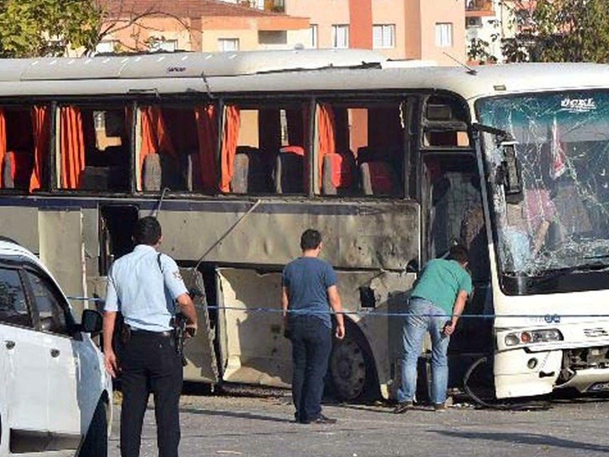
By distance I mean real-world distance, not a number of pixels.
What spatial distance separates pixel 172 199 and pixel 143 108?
1.20 meters

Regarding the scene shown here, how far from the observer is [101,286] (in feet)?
73.9

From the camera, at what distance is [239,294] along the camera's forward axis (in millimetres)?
21563

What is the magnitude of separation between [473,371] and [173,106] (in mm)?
4688

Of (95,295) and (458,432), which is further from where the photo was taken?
(95,295)

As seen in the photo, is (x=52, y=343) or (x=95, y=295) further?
(x=95, y=295)

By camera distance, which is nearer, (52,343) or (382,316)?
(52,343)

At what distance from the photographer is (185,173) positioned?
2190cm

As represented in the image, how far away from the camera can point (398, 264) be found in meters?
20.0

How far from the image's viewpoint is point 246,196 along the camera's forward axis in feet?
69.8

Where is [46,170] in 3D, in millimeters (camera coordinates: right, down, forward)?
(-2913, -651, 23175)

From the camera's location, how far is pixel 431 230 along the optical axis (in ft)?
65.3

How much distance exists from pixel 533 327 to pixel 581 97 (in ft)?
7.86

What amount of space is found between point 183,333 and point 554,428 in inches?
206

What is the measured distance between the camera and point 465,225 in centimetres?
1980

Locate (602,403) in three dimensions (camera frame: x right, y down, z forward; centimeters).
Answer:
(293, 171, 2005)

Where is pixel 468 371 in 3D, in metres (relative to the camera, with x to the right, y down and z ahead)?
(1.60, 1.40, 19.96)

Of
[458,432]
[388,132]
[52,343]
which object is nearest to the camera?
[52,343]

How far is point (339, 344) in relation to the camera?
20.7m

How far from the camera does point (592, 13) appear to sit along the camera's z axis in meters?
47.2

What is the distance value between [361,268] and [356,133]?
1469 millimetres

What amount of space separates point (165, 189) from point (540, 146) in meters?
4.45

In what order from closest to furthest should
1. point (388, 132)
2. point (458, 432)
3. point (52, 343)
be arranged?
point (52, 343)
point (458, 432)
point (388, 132)
